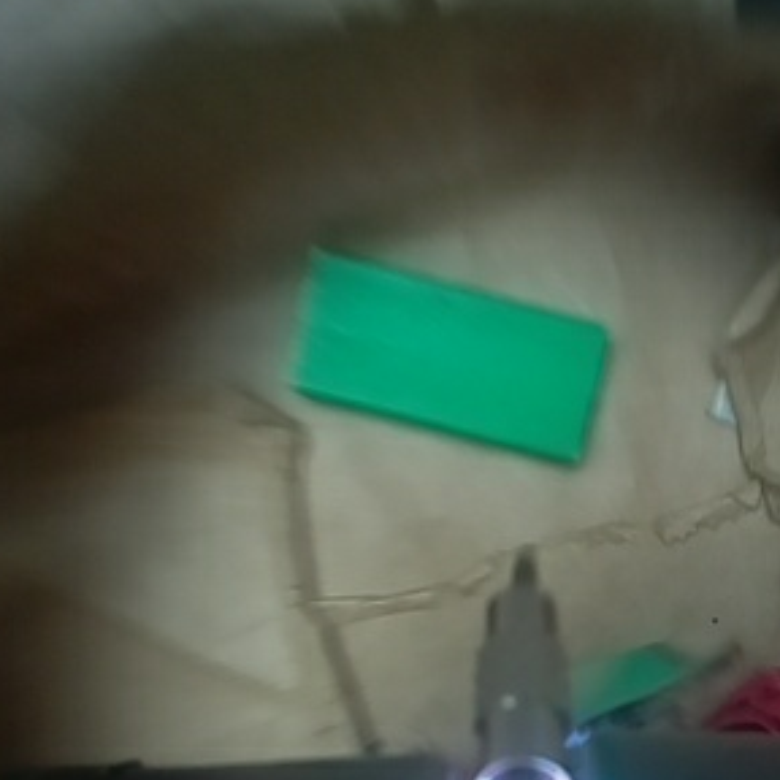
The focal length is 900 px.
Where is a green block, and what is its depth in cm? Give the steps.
Pixel: (399, 345)
Edges: (301, 319), (597, 397)
Size in the image = sqrt((597 - 301)**2 + (397 - 319)**2) = 306 px
Real size ~ 6.2 cm
Distance = focal length * real size / size in the image = 900 * 6.2 / 306 = 18.2 cm
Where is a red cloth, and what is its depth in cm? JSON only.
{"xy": [773, 705], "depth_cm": 18.4}
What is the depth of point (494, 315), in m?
0.180
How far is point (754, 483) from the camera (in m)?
0.197
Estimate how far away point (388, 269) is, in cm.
17.8
